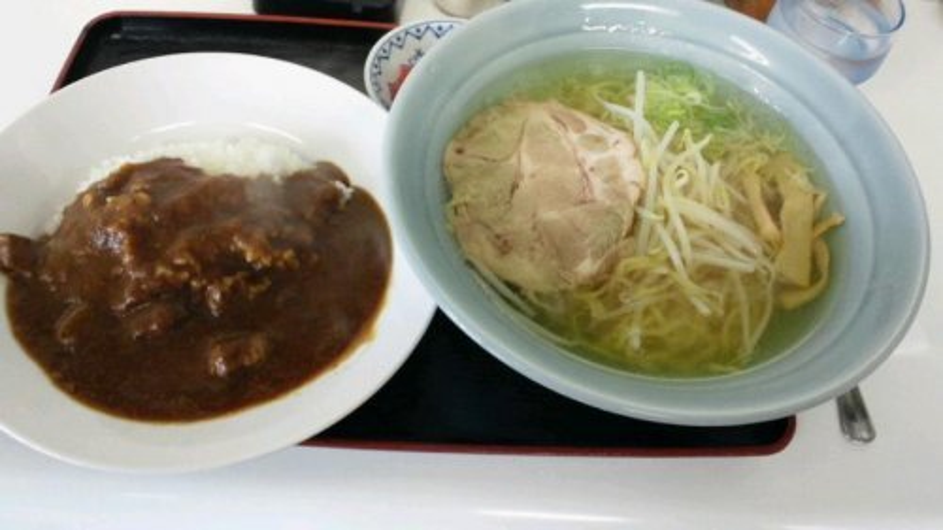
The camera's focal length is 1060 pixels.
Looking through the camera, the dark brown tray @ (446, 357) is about 50 centimetres away.
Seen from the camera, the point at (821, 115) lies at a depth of 51 centimetres.
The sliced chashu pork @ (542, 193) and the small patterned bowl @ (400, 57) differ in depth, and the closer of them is the sliced chashu pork.
